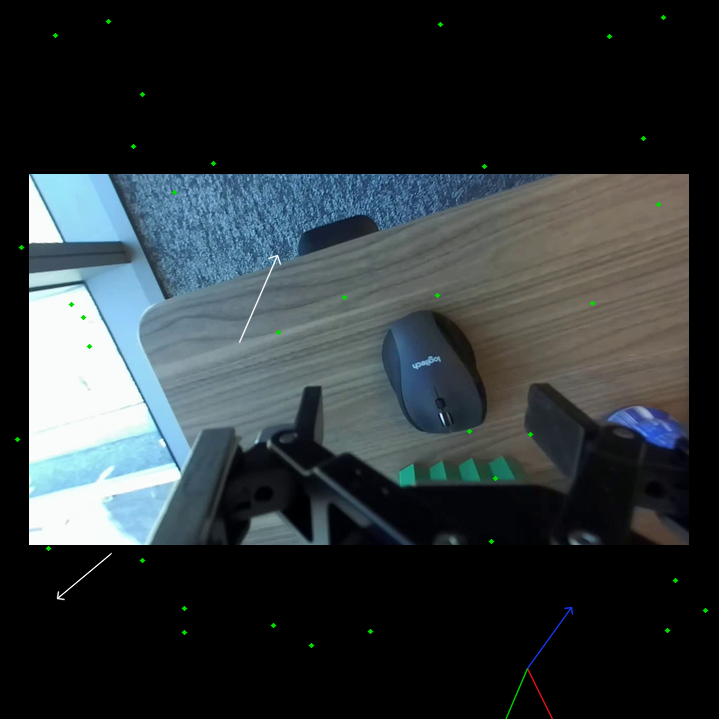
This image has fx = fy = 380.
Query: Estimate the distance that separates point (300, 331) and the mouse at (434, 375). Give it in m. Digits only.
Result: 0.115
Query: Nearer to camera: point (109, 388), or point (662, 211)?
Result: point (662, 211)
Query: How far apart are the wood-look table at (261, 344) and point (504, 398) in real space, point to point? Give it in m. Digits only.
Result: 0.206
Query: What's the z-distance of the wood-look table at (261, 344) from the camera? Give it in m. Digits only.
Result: 0.318
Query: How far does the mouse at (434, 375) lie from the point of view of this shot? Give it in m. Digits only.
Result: 0.272
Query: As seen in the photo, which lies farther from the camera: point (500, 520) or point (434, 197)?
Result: point (434, 197)
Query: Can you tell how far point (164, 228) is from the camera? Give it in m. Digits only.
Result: 1.017
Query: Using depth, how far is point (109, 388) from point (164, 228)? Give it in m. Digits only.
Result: 0.520
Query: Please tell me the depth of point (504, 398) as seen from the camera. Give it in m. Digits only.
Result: 0.310
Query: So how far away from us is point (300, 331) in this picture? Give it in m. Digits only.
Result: 0.311
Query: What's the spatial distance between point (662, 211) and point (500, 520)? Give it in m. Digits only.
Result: 0.288
